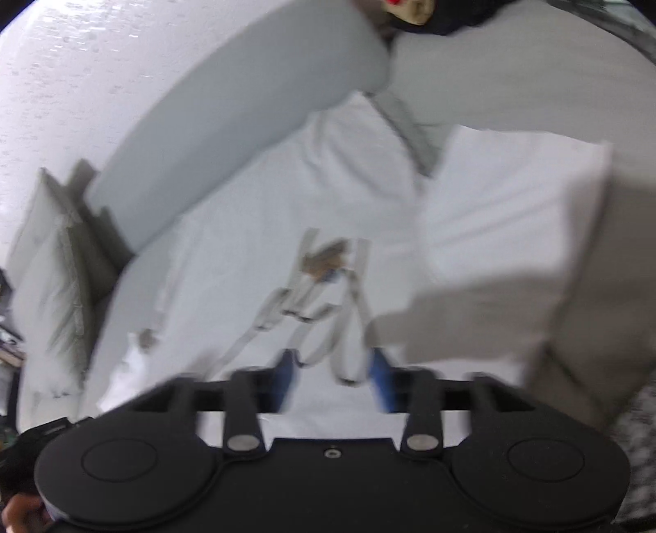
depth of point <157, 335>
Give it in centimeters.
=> 39.7 cm
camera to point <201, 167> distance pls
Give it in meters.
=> 0.575 m
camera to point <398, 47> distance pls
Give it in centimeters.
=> 40.7 cm
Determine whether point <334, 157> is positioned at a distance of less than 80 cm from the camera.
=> Yes
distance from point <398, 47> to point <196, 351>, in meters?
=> 0.574 m
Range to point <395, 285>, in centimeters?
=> 22.2 cm
